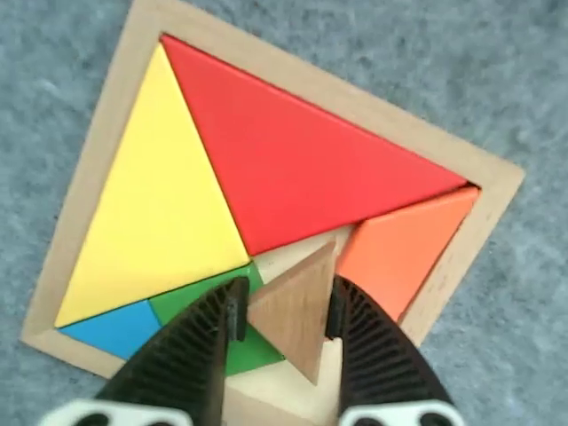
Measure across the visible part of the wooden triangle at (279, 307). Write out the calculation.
Actual size: about 2.3 cm
Opposite edges: (247, 303), (327, 313)
Size in pixels = sqrt((327 - 247)^2 + (313 - 303)^2) = 81 px
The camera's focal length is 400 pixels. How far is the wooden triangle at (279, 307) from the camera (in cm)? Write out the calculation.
Distance from the camera = focal length * actual size / size in pixels = 400 * 2.3 / 81 = 11.4 cm
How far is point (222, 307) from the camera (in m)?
0.106
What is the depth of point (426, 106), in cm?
12.3
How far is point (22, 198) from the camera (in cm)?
13.5
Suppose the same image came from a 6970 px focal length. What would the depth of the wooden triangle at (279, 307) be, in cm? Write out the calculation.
Distance from the camera = focal length * actual size / size in pixels = 6970 * 2.3 / 81 = 197.9 cm
